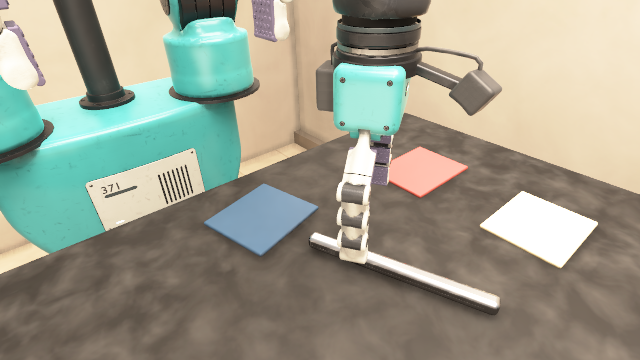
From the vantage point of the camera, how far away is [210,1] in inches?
22.61

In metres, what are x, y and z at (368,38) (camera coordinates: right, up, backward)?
(0.034, 0.098, -0.248)

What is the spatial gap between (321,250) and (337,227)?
5.4 cm

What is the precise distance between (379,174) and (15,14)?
1.531 meters

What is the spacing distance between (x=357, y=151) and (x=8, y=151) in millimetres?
492

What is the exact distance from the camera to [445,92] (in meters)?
1.410

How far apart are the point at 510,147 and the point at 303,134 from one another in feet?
4.145

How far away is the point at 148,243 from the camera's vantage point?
46.4cm

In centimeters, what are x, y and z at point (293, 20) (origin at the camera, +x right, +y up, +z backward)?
(-14.6, 88.0, -197.5)

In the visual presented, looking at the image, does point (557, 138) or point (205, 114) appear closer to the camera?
point (205, 114)

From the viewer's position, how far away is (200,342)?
344 mm

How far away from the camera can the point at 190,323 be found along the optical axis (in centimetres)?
36.2

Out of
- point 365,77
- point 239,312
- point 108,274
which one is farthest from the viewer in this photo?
point 108,274

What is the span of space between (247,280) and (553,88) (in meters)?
1.145

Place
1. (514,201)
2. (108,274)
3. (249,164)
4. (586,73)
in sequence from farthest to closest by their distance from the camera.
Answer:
(249,164), (586,73), (514,201), (108,274)

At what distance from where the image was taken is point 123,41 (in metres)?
1.499

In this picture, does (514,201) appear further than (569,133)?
No

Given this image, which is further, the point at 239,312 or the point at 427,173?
the point at 427,173

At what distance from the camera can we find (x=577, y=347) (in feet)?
1.085

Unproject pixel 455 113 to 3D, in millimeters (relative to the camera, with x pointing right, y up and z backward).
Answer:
(533, 262, -1409)

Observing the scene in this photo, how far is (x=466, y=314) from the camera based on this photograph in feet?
1.191

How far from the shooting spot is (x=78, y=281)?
413 millimetres

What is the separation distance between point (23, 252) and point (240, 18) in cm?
143.4
